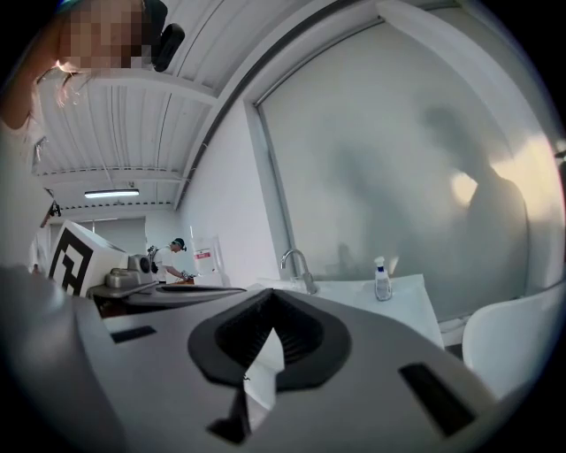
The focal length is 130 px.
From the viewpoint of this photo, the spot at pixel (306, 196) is 85.4 cm away.
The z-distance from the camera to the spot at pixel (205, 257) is 147.1 cm.
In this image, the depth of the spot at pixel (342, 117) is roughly 63.6 cm.
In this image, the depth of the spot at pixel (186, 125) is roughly 136.0 cm.
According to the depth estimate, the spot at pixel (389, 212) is 54.6 cm from the camera.
